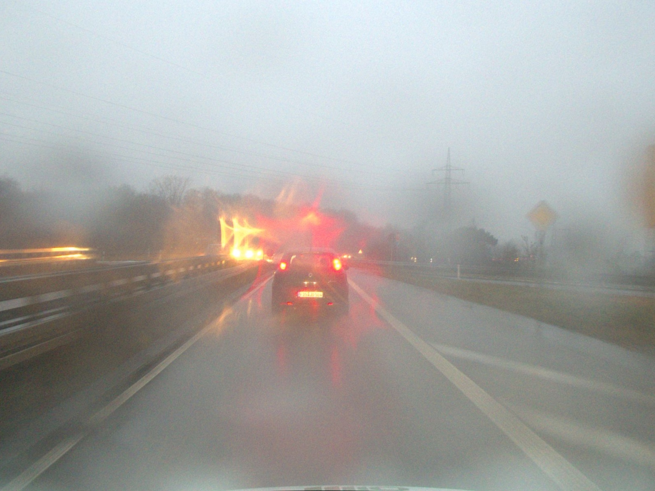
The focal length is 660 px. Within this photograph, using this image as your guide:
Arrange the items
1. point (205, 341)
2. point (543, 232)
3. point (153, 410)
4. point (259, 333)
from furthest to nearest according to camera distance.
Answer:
point (543, 232), point (259, 333), point (205, 341), point (153, 410)

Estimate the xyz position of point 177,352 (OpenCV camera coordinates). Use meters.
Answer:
(-2.13, 1.45, 9.35)

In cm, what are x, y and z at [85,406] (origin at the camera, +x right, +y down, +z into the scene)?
(-232, 148, 634)

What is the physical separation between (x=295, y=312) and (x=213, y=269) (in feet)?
28.1

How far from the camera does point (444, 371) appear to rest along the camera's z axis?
825 cm

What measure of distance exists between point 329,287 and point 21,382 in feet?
23.2

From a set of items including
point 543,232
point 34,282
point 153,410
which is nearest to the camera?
point 153,410

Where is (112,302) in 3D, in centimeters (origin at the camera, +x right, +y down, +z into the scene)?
(-323, 82, 990)

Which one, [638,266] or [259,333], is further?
[638,266]

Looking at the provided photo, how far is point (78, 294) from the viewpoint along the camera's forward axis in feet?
28.8

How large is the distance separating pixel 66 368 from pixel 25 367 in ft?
1.81

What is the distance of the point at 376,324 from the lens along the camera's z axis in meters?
12.9

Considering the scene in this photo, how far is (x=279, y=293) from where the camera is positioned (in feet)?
42.4

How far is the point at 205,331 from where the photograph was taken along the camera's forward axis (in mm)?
11545

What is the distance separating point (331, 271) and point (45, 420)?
7809 mm

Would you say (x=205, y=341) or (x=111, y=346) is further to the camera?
(x=205, y=341)

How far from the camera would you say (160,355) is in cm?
904

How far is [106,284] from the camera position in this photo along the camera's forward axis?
9885 mm

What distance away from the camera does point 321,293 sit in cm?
1290

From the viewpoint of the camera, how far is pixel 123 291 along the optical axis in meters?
11.4

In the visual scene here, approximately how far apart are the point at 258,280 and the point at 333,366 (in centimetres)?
216

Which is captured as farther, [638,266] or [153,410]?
[638,266]

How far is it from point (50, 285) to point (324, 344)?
651 cm
